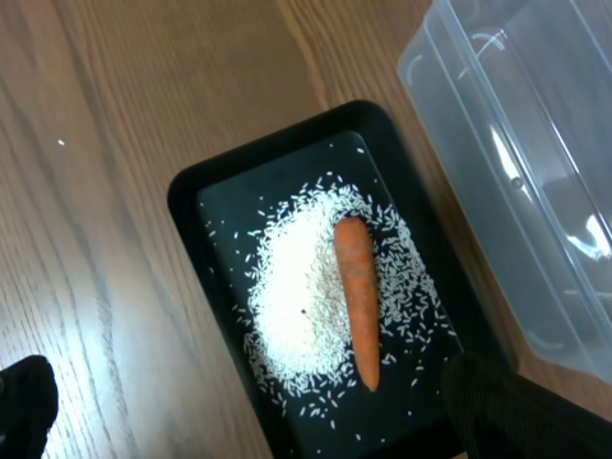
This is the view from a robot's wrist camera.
Test item: indicate whether the carrot near (355,300) is located left or right of the gripper. I'm going with right.
how far do I still have to push forward to be even with the black tray near (218,236)
Use cm. Approximately 23.8 cm.
The black tray near (218,236) on the left side of the tool? yes
Give the depth of the carrot near (355,300) relative to the camera. Use cm. Roughly 32.6 cm from the viewpoint.
